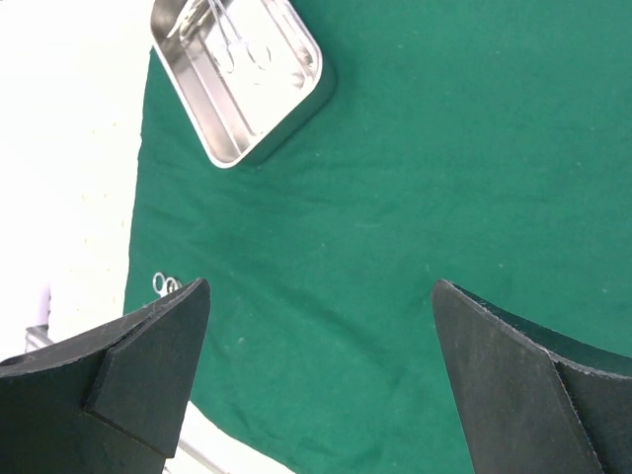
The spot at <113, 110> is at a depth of 57.0 centimetres.
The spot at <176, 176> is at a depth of 50.2 centimetres.
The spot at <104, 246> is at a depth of 59.8 centimetres.
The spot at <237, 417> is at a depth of 46.4 centimetres.
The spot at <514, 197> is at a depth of 30.8 centimetres.
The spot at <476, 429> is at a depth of 10.8 centimetres.
